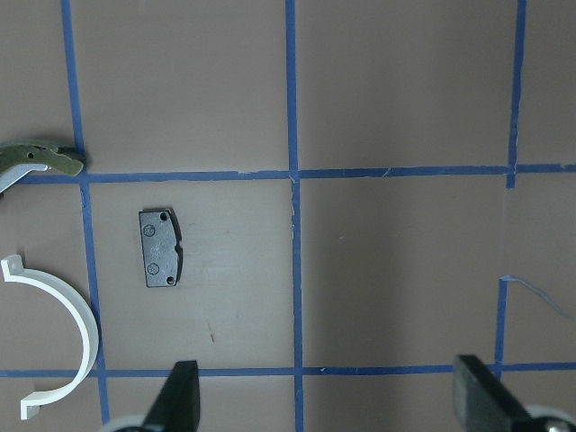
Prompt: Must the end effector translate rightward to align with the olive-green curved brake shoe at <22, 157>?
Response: no

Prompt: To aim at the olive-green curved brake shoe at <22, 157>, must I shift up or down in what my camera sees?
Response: up

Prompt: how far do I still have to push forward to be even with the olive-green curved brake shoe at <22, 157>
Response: 11.8 inches

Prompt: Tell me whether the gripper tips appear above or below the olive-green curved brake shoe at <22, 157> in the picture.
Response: below

